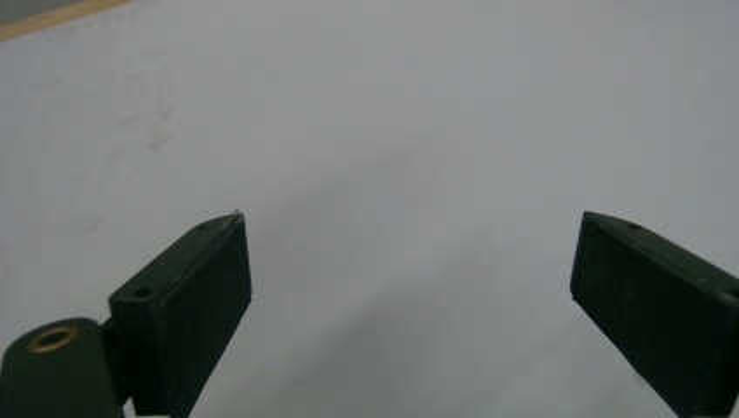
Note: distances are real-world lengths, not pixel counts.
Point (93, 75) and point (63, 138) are 6.0 cm apart.
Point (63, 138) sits 21.4 cm from the camera.
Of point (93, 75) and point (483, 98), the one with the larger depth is point (93, 75).
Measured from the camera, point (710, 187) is 16.2 cm away.
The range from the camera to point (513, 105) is 20.1 cm.
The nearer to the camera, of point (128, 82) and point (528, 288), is point (528, 288).
